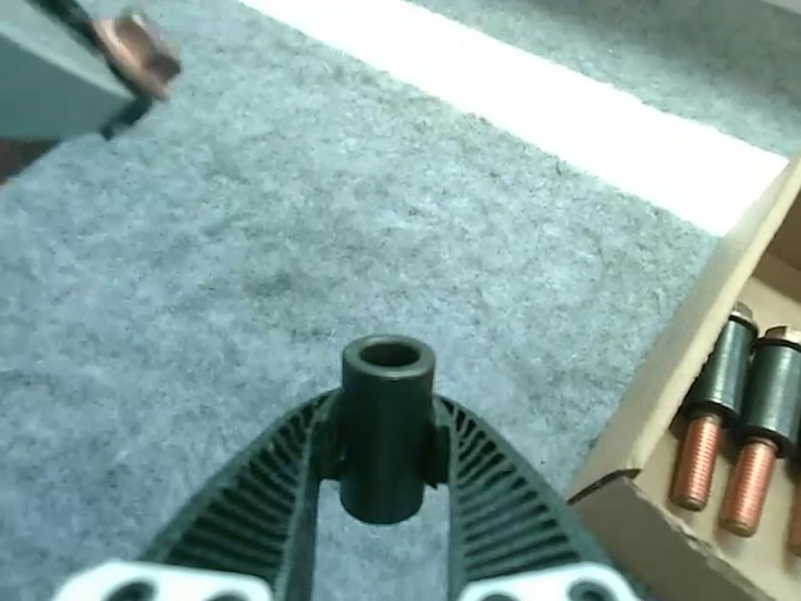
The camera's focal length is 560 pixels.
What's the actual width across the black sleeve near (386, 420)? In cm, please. approx. 1.9 cm
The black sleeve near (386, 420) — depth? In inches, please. approx. 4.2 in
